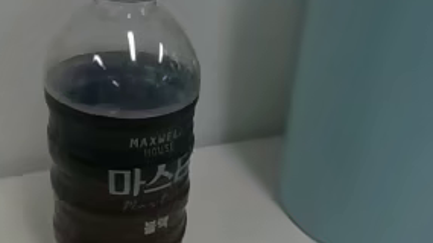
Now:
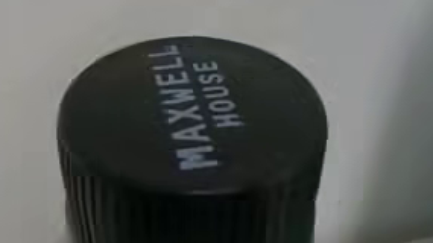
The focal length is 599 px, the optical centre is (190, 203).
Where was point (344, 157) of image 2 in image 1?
[206, 72]
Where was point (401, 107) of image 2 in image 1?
[236, 38]
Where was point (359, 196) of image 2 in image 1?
[220, 102]
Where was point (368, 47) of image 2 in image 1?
out of view
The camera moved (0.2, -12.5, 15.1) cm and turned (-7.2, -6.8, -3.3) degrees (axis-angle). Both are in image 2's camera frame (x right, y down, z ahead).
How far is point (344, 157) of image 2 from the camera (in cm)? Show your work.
In image 1: (206, 72)
Lens distortion: small
Corrected for the turn = (206, 72) rotated by (7.2, 6.8, 3.3) degrees = (290, -8)
Parallax in y = -8 − 157 = -165 px
Pixels from centre = -8 − 203 = -211 px
Depth = (focal length × move down − pixels from centre × move ahead) ÷ parallax = (599 × (-12.5) − (-211) × 15.1) ÷ (-165) = (-7487.5 − (-3186.1)) ÷ (-165) = -4301.4 ÷ (-165) = 26.1 cm
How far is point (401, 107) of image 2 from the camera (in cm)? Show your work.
In image 1: (236, 38)
Lens distortion: small
Corrected for the turn = (236, 38) rotated by (7.2, 6.8, 3.3) degrees = (325, -45)
Parallax in y = -45 − 107 = -152 px
Pixels from centre = -45 − 203 = -248 px
Depth = (focal length × move down − pixels from centre × move ahead) ÷ parallax = (599 × (-12.5) − (-248) × 15.1) ÷ (-152) = (-7487.5 − (-3744.8)) ÷ (-152) = -3742.7 ÷ (-152) = 24.6 cm
